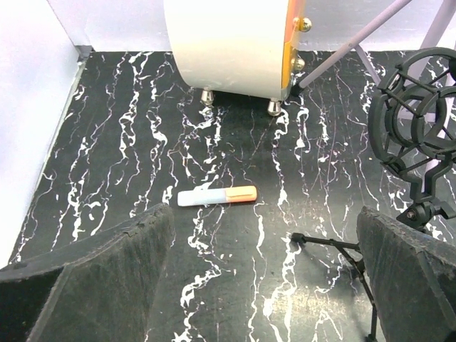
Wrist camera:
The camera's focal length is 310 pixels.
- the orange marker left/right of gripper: Left
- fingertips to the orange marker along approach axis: 19 cm
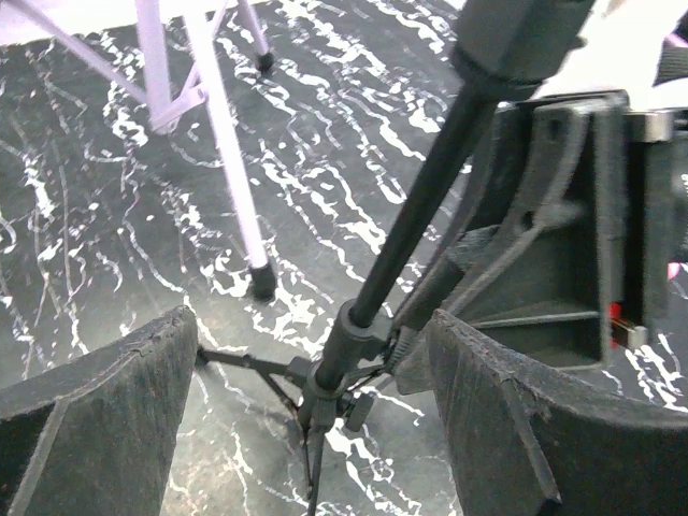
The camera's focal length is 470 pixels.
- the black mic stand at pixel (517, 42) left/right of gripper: Right
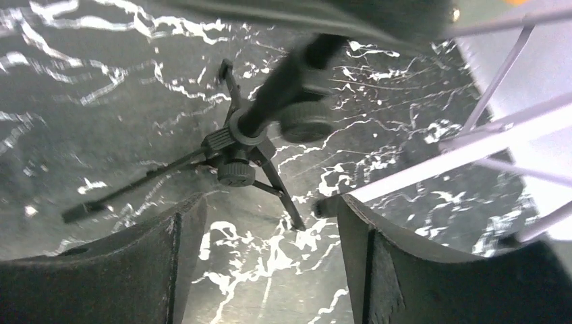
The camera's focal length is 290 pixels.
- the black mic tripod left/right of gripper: Left
